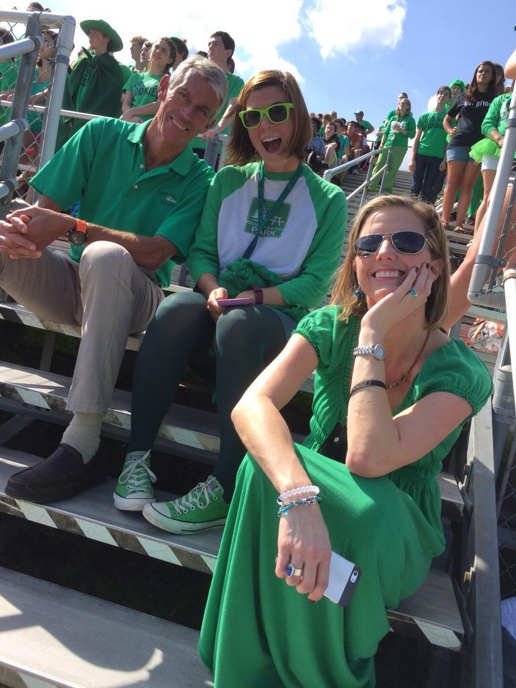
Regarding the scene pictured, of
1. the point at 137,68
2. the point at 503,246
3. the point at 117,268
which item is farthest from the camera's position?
the point at 137,68

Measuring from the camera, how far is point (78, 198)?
9.32 ft

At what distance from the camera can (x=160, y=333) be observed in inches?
89.4

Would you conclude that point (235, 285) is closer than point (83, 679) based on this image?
No

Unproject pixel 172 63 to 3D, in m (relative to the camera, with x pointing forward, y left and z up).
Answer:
(5.29, 0.74, 2.43)

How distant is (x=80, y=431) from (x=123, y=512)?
34 cm

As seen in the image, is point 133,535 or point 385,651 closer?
point 133,535

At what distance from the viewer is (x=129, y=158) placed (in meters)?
2.81

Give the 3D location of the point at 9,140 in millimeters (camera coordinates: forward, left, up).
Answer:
(2812, 1146, 939)

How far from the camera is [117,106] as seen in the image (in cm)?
516

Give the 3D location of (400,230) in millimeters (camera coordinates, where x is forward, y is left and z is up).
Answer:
(1891, -442, 353)

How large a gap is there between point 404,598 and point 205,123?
2.11 meters

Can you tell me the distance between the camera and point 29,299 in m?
2.61

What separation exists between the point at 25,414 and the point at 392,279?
216 cm

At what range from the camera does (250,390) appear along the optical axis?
185 cm

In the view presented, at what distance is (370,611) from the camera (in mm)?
1526

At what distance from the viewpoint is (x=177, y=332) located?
89.8 inches

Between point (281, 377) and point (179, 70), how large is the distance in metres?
1.63

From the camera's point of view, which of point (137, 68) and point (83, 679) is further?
point (137, 68)

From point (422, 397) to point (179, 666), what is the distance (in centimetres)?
109

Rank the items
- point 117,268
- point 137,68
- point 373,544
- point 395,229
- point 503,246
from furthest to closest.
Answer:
point 137,68
point 503,246
point 117,268
point 395,229
point 373,544

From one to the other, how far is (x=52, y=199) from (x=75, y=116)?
1.51 metres

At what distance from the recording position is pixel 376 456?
5.25 ft
